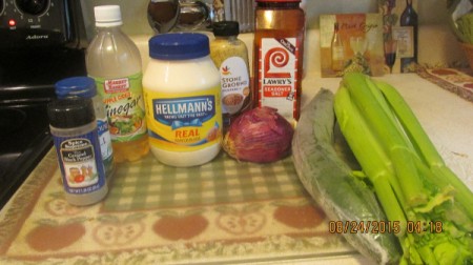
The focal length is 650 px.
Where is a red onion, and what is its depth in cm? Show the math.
Pixel: (259, 136)
Edges: (223, 142), (293, 130)
Size in the image = √((293 - 223)² + (142 - 130)²) = 71 px
Real size ≈ 10.1 cm
Distance = focal length × real size / size in the image = 650 × 10.1 / 71 = 92.5 cm
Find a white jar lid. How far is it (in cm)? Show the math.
Pixel: (107, 16)
Edges: (95, 14), (121, 17)
Size in the image = √((121 - 95)² + (17 - 14)²) = 26 px
Real size ≈ 3.6 cm
Distance = focal length × real size / size in the image = 650 × 3.6 / 26 = 90.0 cm
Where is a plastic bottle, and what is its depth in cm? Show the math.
Pixel: (118, 83)
Edges: (103, 5), (132, 159)
Size in the image = √((132 - 103)² + (159 - 5)²) = 157 px
Real size ≈ 22.2 cm
Distance = focal length × real size / size in the image = 650 × 22.2 / 157 = 91.9 cm
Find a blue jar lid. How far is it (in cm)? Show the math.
Pixel: (179, 46)
Edges: (149, 47), (208, 44)
Size in the image = √((208 - 149)² + (47 - 44)²) = 59 px
Real size ≈ 7.9 cm
Distance = focal length × real size / size in the image = 650 × 7.9 / 59 = 87.0 cm
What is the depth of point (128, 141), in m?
0.934
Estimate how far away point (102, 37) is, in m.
0.930
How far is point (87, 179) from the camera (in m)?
0.822
